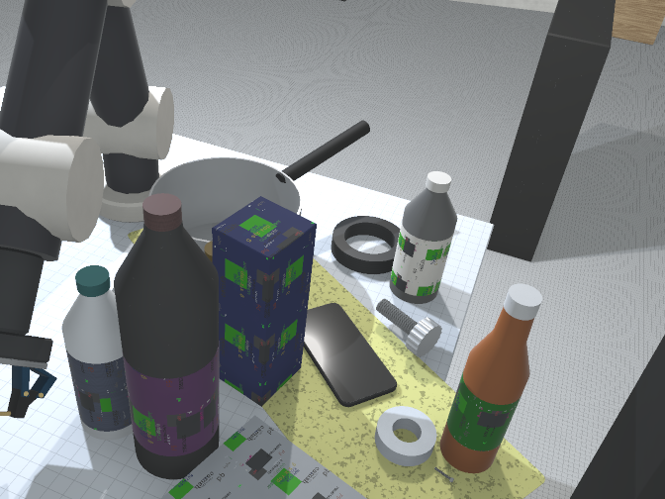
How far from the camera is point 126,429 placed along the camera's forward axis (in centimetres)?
71.3

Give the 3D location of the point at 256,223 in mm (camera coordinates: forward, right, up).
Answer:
(674, -76, 26)

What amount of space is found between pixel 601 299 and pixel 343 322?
1.296 meters

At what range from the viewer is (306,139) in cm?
248.8

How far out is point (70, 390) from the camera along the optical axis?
0.757 m

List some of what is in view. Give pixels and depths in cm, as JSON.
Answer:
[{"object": "box", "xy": [262, 295], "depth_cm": 66.7}, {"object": "bottle", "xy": [97, 356], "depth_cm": 63.3}]

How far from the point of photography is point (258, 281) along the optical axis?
660 mm

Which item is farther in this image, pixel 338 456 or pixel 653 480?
pixel 653 480

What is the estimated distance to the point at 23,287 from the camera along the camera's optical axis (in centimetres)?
62.9

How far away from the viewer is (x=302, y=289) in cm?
72.4

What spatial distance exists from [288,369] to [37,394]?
0.896 feet

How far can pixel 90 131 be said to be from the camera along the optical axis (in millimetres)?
930

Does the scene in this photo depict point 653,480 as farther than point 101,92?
Yes

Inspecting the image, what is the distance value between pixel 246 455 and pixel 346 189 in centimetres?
55.5

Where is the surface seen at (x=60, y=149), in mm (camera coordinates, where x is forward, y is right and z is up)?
(626, -254, 94)

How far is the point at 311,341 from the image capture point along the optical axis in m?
0.845

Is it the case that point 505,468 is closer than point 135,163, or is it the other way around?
point 505,468

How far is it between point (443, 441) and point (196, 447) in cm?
26.5
